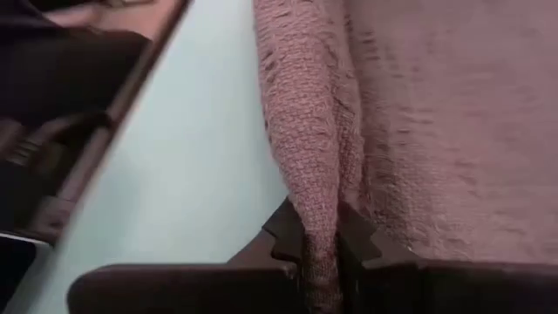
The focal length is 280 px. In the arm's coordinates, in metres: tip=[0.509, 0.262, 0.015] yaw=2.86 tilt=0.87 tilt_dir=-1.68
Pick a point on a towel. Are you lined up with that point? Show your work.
Towel: pixel (321, 240)
Spot straight below the gripper: (306, 205)
Offset right in the picture ≈ 0.007 m
Offset up in the picture ≈ -0.019 m
Picture right, in the arm's axes = (cos(yaw), sin(yaw)) = (cos(2.86), sin(2.86)) = (-0.961, 0.278)
Picture up, in the arm's axes = (-sin(yaw), cos(yaw)) = (-0.278, -0.961)
Move = offset right · picture right + offset up · picture up = 0.007 · (-0.961, 0.278) + (-0.019) · (-0.278, -0.961) = (-0.001, 0.020) m
Target = tip + move = (0.509, 0.262) + (-0.001, 0.020) = (0.508, 0.282) m
Distance to move = √((-0.001)² + 0.020²) = 0.02002 m
Lined up (within 0.02 m)? 0.02002 ≥ 0.02, so no
